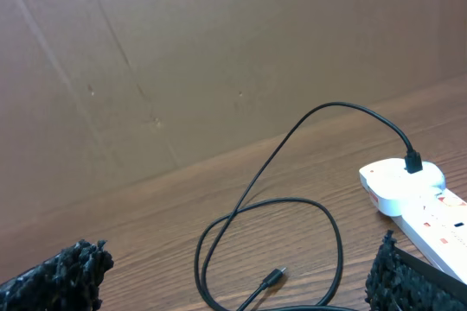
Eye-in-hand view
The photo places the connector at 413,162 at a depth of 288 mm.
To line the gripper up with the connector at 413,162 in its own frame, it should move 178 mm to the right and 57 mm down.
